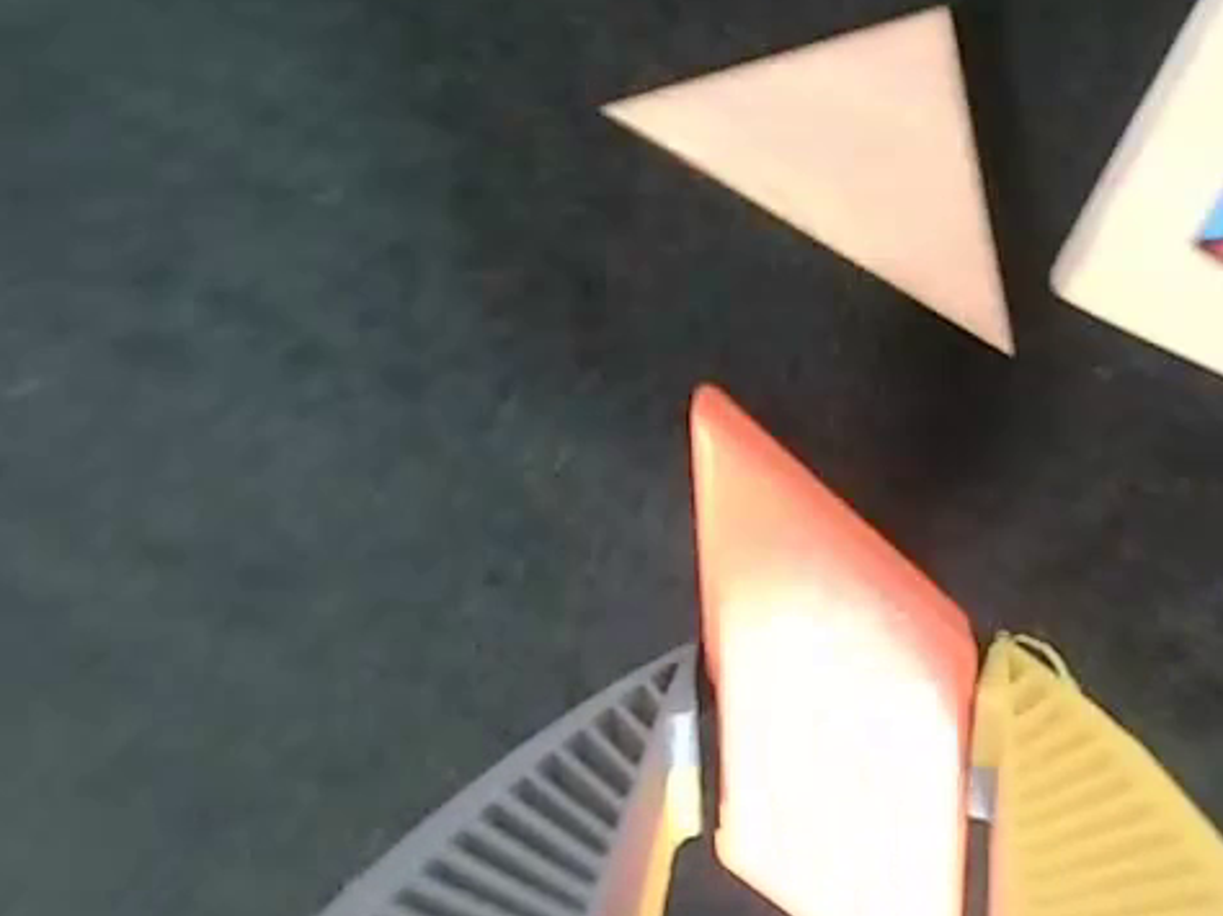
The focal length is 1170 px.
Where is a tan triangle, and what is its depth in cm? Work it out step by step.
Location: (850, 143)
Endpoints: (806, 232), (940, 9)
Size in pixels = sqrt((940 - 806)^2 + (232 - 9)^2) = 260 px
Physical size ≈ 2.5 cm
Depth = focal length * physical size / size in pixels = 1170 * 2.5 / 260 = 11.2 cm
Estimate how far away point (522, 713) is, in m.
0.15
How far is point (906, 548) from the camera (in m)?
0.14
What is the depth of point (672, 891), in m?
0.17
